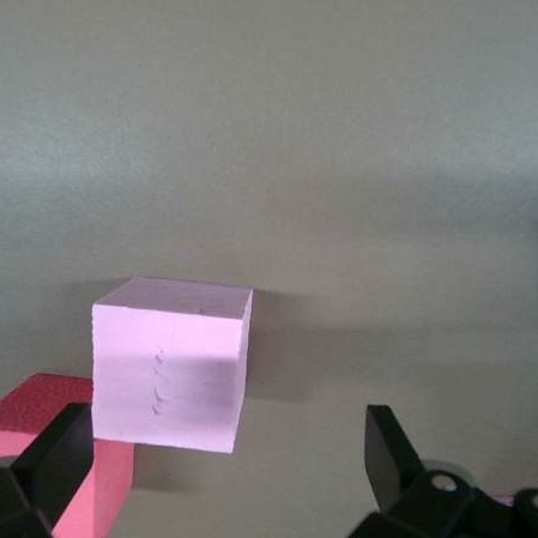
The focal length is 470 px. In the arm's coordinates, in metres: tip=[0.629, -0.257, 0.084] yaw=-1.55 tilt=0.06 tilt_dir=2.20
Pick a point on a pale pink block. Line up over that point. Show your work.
Pale pink block: pixel (170, 337)
Where the gripper would land: (236, 394)
Error right in the image ≈ -0.026 m
Error up in the image ≈ 0.026 m
Image right, in the arm's axes = (cos(yaw), sin(yaw)) = (cos(-1.55), sin(-1.55)) = (0.021, -1.000)
Image up, in the arm's axes = (-sin(yaw), cos(yaw)) = (1.000, 0.021)
Move = error right × image right + error up × image up = -0.026 × (0.021, -1.000) + 0.026 × (1.000, 0.021) = (0.025, 0.027) m
Target = tip + move = (0.629, -0.257) + (0.025, 0.027) = (0.654, -0.230) m
Length of the move = √(0.025² + 0.027²) = 0.037 m
Lined up already (within 0.02 m)? 0.037 ≥ 0.02, so no
